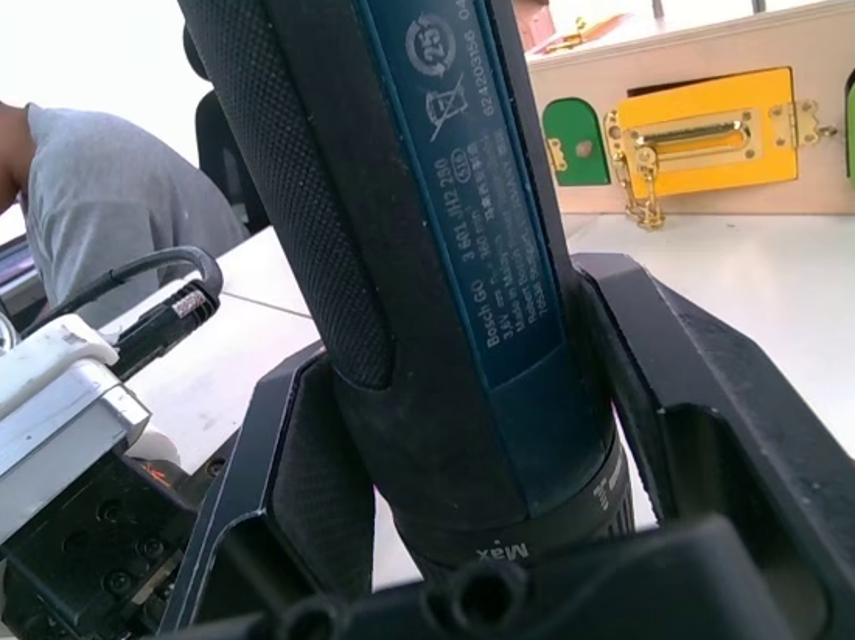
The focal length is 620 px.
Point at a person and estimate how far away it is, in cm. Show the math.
Location: (75, 202)
Edges: (44, 289), (94, 111)
Span in the image = sqrt((94 - 44)^2 + (289 - 111)^2) = 185 px
Actual span: about 27.2 cm
Depth = focal length * actual span / span in the image = 620 * 27.2 / 185 = 91.2 cm
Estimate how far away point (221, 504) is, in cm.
6.3
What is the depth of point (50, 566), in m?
0.14
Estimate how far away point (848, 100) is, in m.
0.32
